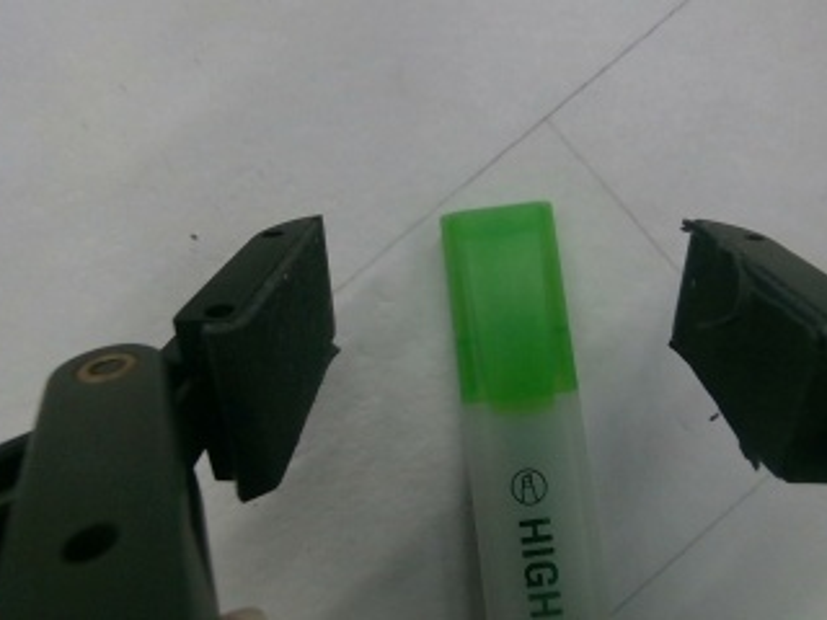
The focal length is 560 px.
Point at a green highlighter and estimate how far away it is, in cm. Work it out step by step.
Pixel: (515, 355)
Edges: (463, 423), (581, 409)
Size in pixels = sqrt((581 - 463)**2 + (423 - 409)**2) = 119 px
Real size ~ 2.5 cm
Depth = focal length * real size / size in pixels = 560 * 2.5 / 119 = 11.8 cm
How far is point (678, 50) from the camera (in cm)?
13.3
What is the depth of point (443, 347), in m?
0.129
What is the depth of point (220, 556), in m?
0.126
